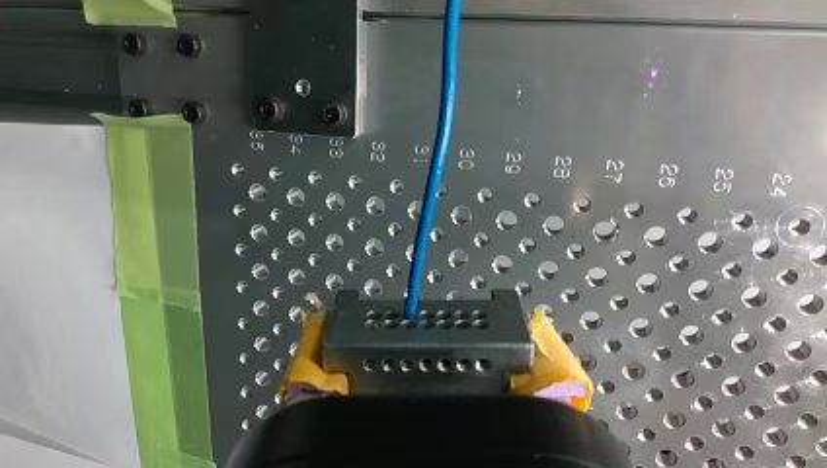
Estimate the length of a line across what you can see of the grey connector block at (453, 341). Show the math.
Real span ≈ 4.1 cm
Edge pixels: (322, 340), (533, 343)
Span in pixels = √((533 - 322)² + (343 - 340)²) = 211 px
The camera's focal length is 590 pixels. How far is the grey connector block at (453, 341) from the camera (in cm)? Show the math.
Depth = focal length × real span / span in pixels = 590 × 4.1 / 211 = 11.5 cm
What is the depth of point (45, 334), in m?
0.346
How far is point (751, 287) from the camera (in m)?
0.234
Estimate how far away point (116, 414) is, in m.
0.348
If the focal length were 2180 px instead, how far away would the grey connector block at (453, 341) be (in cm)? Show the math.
Depth = focal length × real span / span in pixels = 2180 × 4.1 / 211 = 42.4 cm
